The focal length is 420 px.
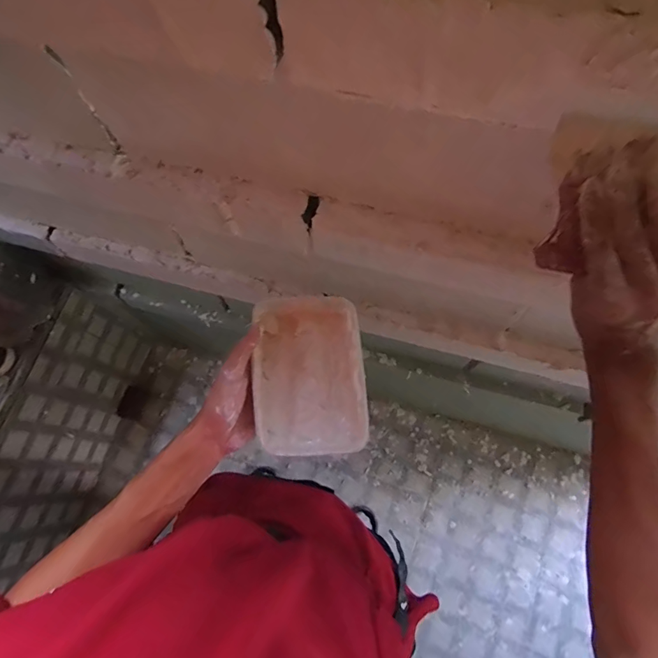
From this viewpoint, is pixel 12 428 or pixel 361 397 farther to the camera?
pixel 12 428

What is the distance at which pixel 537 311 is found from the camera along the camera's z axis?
26.41 inches

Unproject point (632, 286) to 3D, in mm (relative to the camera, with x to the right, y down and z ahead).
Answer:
(208, -29, 288)

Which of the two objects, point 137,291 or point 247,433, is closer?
point 247,433

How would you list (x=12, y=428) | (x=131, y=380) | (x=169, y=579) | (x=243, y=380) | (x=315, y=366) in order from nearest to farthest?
(x=169, y=579)
(x=243, y=380)
(x=315, y=366)
(x=12, y=428)
(x=131, y=380)

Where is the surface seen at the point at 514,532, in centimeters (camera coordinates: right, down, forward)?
(61.1, 67.0, 138.9)

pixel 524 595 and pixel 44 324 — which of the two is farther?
pixel 524 595

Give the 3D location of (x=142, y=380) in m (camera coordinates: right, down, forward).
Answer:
(-0.689, 0.190, 1.556)

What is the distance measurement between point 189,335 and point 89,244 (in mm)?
366

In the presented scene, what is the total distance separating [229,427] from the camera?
1.362 ft

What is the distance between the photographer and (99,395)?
1.360 meters

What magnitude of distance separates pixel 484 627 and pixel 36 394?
57.75 inches

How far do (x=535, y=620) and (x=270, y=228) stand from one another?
4.781 ft

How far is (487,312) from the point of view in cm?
71.4

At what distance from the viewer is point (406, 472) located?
4.808 feet

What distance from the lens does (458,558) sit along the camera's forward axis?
1.363m

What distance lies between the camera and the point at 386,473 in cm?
147.2

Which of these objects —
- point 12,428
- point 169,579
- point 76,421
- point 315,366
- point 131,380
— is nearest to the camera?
point 169,579

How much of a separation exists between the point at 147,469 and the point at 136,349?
1.210 metres

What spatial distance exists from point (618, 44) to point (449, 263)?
0.318 m

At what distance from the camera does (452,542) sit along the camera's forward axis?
54.44 inches

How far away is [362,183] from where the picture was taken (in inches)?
21.20

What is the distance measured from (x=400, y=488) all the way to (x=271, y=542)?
3.731ft
